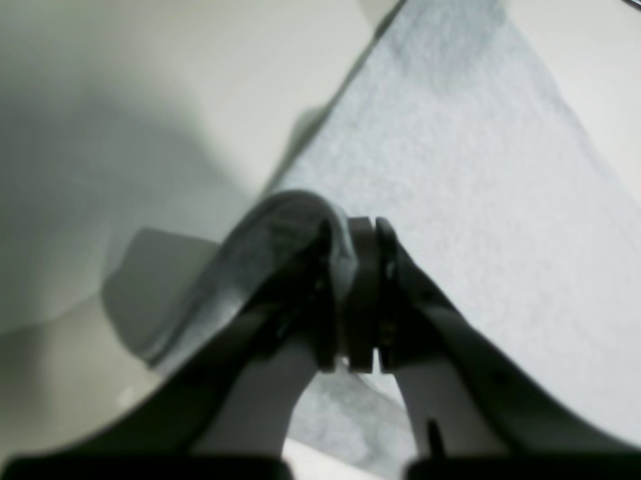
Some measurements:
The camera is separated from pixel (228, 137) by 178 mm.
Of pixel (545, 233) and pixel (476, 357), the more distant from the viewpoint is pixel (545, 233).
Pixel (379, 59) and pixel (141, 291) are 194 mm apart.
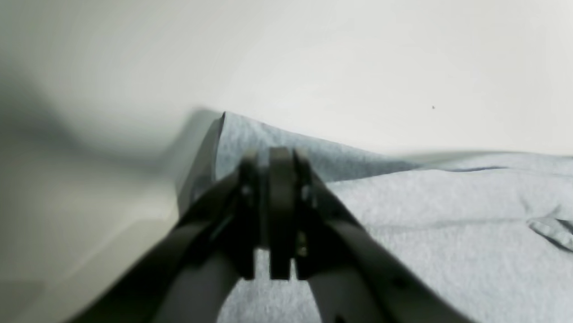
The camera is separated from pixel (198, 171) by 241 mm.
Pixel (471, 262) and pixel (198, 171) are 257 mm apart.
